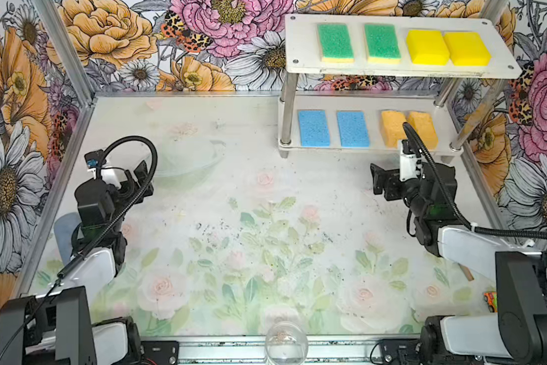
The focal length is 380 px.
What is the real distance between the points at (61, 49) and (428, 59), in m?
0.994
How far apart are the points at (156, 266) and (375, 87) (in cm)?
89.4
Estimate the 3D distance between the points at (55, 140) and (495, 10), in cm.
128.4
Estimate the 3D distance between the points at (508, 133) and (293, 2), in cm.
66.8
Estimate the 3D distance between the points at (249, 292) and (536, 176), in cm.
73.0
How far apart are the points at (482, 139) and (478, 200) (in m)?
0.206
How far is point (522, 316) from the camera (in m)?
0.444
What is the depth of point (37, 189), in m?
1.000
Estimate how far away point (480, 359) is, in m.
0.749
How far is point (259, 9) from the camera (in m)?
1.058
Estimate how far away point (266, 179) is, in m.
1.035
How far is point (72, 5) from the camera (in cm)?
103.7
